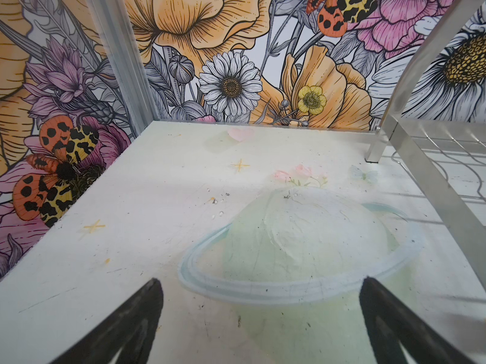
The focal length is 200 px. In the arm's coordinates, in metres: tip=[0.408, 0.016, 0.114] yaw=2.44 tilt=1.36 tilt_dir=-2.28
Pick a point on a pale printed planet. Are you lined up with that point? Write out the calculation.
Pale printed planet: pixel (297, 239)
Where the gripper would land if lowered vertically: (258, 356)
Offset right in the image ≈ 0.044 m
Offset up in the image ≈ 0.098 m
Image right, in the arm's axes = (cos(yaw), sin(yaw)) = (cos(2.44), sin(2.44)) = (-0.764, 0.645)
Image up, in the arm's axes = (-sin(yaw), cos(yaw)) = (-0.645, -0.764)
Move = offset right × image right + offset up × image up = 0.044 × (-0.764, 0.645) + 0.098 × (-0.645, -0.764) = (-0.097, -0.046) m
Goal = tip + move = (0.408, 0.016) + (-0.097, -0.046) = (0.311, -0.030) m
Length of the move = √((-0.097)² + (-0.046)²) = 0.107 m
Lined up (within 0.02 m)? 0.107 ≥ 0.02, so no
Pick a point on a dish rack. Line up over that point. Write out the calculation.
Dish rack: pixel (452, 202)
Where the gripper would land if lowered vertically: (258, 356)
Offset right in the image ≈ 0.181 m
Offset up in the image ≈ 0.090 m
Image right, in the arm's axes = (cos(yaw), sin(yaw)) = (cos(2.44), sin(2.44)) = (-0.764, 0.645)
Image up, in the arm's axes = (-sin(yaw), cos(yaw)) = (-0.645, -0.764)
Move = offset right × image right + offset up × image up = 0.181 × (-0.764, 0.645) + 0.090 × (-0.645, -0.764) = (-0.196, 0.048) m
Goal = tip + move = (0.408, 0.016) + (-0.196, 0.048) = (0.212, 0.064) m
Length of the move = √((-0.196)² + 0.048²) = 0.202 m
Lined up before the move (within 0.02 m)? 0.202 ≥ 0.02, so no
